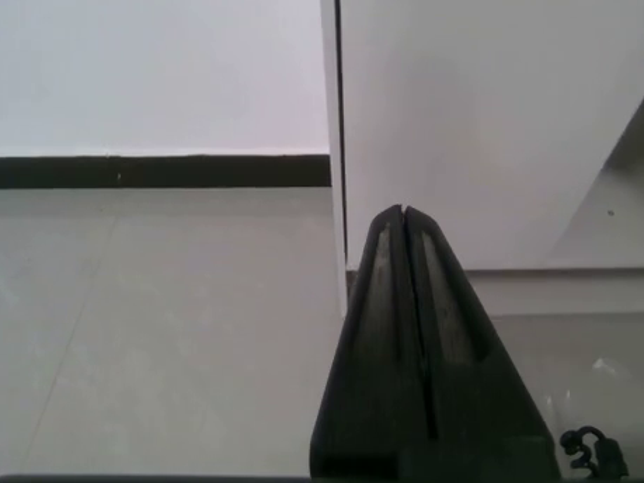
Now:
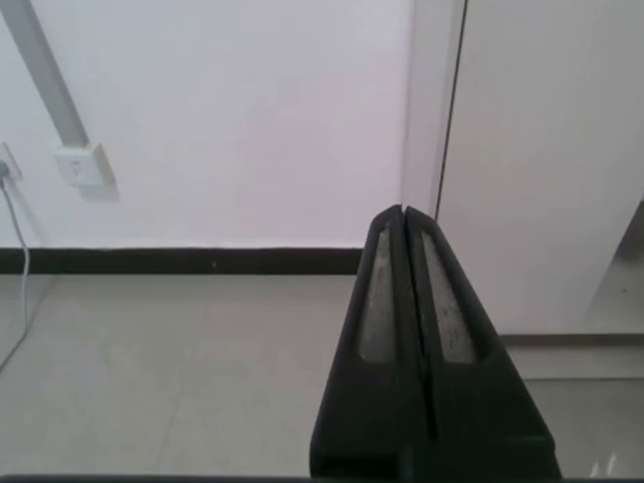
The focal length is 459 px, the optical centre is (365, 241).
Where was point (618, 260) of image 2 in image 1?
[603, 177]
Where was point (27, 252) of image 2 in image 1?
out of view
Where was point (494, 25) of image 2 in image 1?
out of view
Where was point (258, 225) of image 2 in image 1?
[160, 128]
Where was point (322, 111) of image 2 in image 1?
out of view
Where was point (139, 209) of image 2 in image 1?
[1, 109]
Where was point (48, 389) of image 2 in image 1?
out of view
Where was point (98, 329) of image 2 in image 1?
out of view
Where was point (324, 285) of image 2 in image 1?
[252, 202]
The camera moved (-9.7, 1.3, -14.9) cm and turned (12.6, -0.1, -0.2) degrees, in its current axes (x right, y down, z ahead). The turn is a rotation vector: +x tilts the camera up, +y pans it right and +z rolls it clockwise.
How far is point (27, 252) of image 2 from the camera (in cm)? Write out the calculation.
Same point in image 1: out of view, so can't triangulate
Depth ≈ 81.2 cm
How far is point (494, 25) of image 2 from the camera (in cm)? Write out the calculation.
Same point in image 1: out of view, so can't triangulate
Depth ≈ 37.5 cm
